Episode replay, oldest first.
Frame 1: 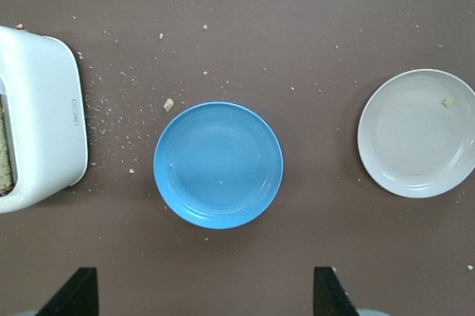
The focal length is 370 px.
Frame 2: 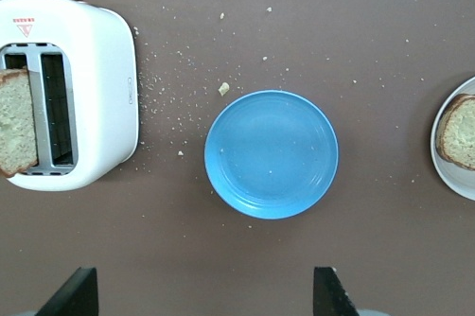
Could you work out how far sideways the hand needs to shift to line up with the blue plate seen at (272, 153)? right 7.4 cm
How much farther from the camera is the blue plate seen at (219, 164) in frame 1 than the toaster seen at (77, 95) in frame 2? 17.6 cm
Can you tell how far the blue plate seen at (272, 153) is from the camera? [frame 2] 56.4 cm
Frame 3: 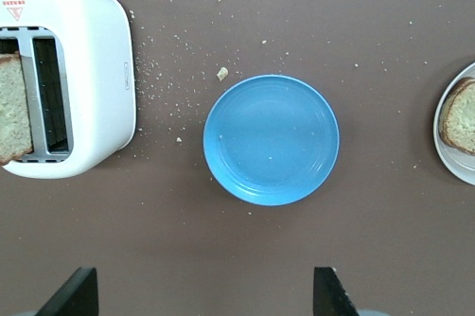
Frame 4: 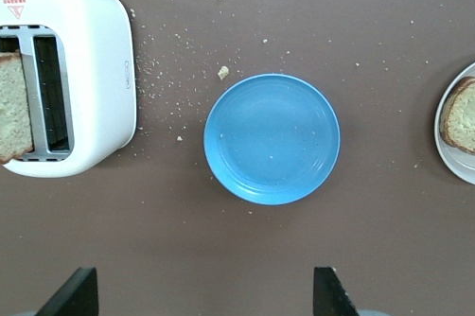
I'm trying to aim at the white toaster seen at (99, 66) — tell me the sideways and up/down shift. left 13.9 cm and up 11.9 cm
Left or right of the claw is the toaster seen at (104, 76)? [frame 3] left
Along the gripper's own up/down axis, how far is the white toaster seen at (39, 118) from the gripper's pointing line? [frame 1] up 6.0 cm
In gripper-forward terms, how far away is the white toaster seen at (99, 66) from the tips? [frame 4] 26.5 cm
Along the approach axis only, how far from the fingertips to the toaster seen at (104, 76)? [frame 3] 27.8 cm
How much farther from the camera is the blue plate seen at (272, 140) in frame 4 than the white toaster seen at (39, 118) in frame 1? 12.0 cm
